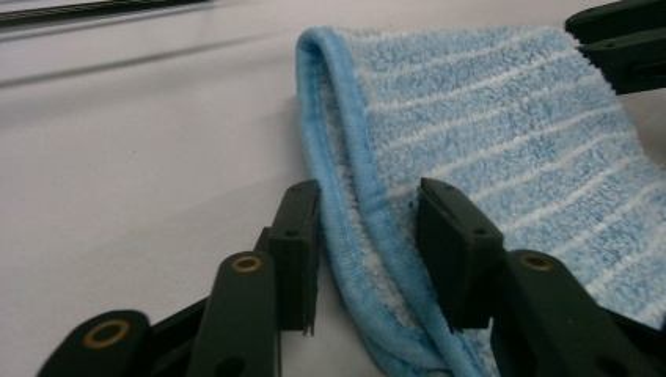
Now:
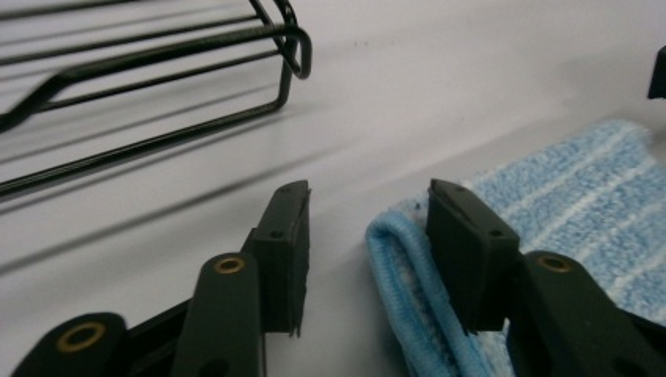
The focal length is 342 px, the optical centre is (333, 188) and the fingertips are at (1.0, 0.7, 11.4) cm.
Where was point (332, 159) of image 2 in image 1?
[260, 43]
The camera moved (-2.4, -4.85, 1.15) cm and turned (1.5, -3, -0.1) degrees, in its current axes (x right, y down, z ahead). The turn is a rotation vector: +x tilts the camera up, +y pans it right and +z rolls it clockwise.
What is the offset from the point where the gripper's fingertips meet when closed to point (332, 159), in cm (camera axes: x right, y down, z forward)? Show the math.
Same point in image 1: (260, 43)
Lens distortion: small
Without the rotation = (260, 43) rotated by (-1.5, 3, 0.1) degrees = (279, 55)
Shift in y = 55 - 159 = -104 px
Pixels from centre = 55 - 188 = -133 px
Depth = (focal length * move down - pixels from centre * move ahead) / shift = (342 * (-4.85) - (-133) * 1.15) / (-104) = (-1658.7 - (-152.95)) / (-104) = -1505.75 / (-104) = 14.5 cm
Right of the camera = (x - centre x) * depth / focal length = (332 - 333) * 14.5 / 342 = 0.0 cm
Down from the camera = (y - centre y) * depth / focal length = (159 - 188) * 14.5 / 342 = -1.2 cm
Offset = (right, down, depth) - fingertips = (0.0, -1.2, 14.5) - (1.0, 0.7, 11.4) = (-1.0, -1.9, 3.1) cm
Is that point where the fingertips would close? no
